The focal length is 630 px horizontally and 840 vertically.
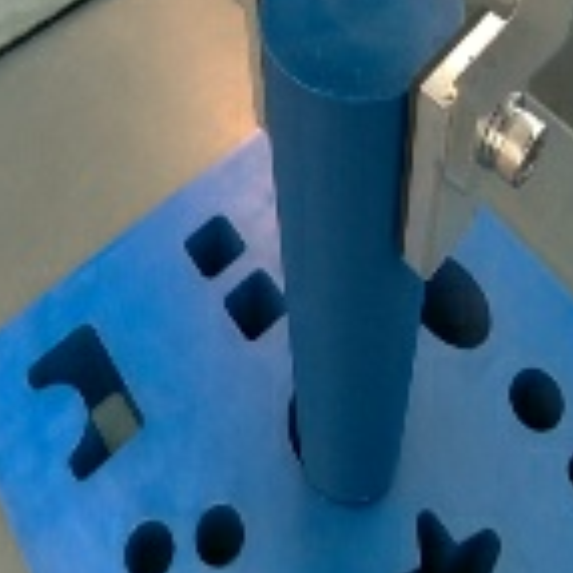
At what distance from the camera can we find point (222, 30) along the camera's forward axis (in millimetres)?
436

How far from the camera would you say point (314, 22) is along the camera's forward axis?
11.8 centimetres

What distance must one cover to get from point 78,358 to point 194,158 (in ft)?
0.44

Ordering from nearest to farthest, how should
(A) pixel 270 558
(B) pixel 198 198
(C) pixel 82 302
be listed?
(A) pixel 270 558
(C) pixel 82 302
(B) pixel 198 198

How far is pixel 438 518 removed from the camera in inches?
9.10

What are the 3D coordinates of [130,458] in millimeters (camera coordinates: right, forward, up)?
(-61, 248, -51)

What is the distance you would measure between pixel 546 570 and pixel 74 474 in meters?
0.18

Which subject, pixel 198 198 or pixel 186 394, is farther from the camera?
pixel 198 198

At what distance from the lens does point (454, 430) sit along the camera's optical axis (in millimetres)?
246

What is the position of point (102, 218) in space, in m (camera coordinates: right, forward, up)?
(-0.105, 0.366, 0.029)

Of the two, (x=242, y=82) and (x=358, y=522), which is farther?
(x=242, y=82)

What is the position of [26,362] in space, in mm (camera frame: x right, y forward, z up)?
(-110, 270, -24)

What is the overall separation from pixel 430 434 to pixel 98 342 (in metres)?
0.15

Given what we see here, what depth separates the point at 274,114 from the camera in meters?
0.12

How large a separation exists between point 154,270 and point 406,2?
19.2 cm

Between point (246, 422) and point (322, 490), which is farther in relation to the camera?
point (246, 422)

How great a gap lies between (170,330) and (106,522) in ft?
0.22

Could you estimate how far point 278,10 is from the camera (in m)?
0.12

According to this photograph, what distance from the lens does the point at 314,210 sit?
129mm

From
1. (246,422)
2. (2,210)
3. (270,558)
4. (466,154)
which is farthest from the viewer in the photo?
(2,210)

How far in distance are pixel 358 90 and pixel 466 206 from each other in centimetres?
3.1

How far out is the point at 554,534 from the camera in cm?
22.6

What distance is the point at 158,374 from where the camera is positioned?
0.27 m
